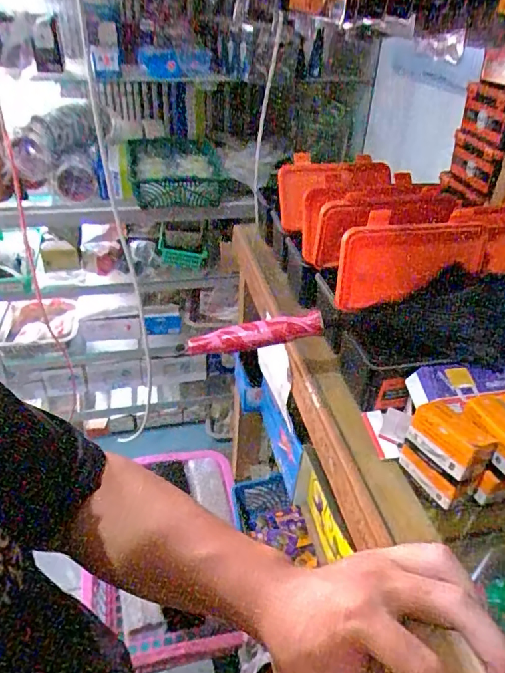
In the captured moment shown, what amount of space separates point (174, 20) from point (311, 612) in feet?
4.31

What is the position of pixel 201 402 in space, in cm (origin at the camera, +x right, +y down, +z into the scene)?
(-17.4, 22.4, 162.8)

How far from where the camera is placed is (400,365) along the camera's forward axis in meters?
0.40

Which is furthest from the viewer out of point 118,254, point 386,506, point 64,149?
point 118,254

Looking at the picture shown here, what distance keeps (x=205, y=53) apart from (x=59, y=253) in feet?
2.12

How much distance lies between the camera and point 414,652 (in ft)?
0.70

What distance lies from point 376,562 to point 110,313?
124.4 centimetres

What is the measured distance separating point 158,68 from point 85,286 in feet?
1.98

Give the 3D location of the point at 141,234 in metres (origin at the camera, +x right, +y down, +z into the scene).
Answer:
(-0.297, -0.273, 1.285)

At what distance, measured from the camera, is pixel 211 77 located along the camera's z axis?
46.52 inches

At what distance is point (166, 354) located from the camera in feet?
4.95

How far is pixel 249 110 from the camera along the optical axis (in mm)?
1142

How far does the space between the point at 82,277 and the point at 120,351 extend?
251 millimetres

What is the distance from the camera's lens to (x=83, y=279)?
1.36m

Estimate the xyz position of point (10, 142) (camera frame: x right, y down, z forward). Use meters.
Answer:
(-0.573, -0.460, 1.141)

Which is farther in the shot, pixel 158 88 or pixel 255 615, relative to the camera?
pixel 158 88

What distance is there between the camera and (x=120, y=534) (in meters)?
0.34

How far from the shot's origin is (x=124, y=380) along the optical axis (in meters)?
1.53

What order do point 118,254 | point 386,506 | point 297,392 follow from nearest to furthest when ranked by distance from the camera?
point 386,506
point 297,392
point 118,254

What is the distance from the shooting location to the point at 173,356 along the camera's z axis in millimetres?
1566

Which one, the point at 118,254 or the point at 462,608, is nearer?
the point at 462,608

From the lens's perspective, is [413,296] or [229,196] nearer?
[413,296]

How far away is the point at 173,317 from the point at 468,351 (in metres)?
1.13
